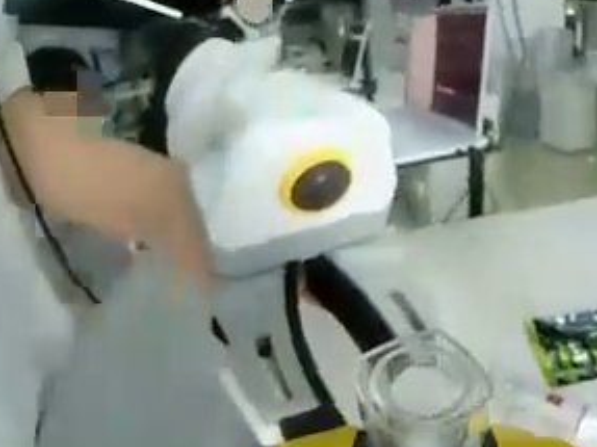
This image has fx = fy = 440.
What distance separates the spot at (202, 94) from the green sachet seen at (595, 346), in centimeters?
roughly 45.1 centimeters

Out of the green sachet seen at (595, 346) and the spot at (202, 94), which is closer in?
the spot at (202, 94)

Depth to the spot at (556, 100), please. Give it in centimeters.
roughly 320.0 centimeters

